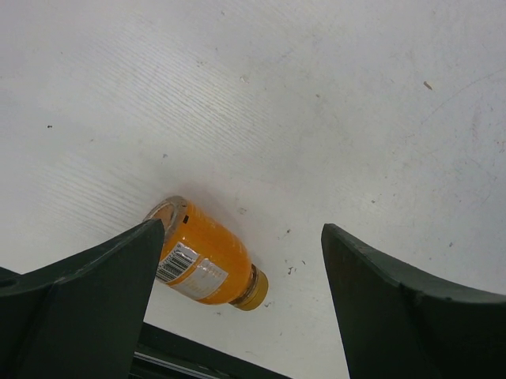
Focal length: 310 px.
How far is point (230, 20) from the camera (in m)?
0.263
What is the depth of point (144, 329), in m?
0.296
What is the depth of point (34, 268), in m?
0.261
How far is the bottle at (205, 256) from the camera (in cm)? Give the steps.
Real size ≈ 5.8 cm
Edges: (180, 291), (226, 229)
Size in the image = √((226 − 180)² + (291 − 229)²) = 77 px
Distance from the camera = focal length × real size ÷ size in the image = 310 × 5.8 ÷ 77 = 23.4 cm
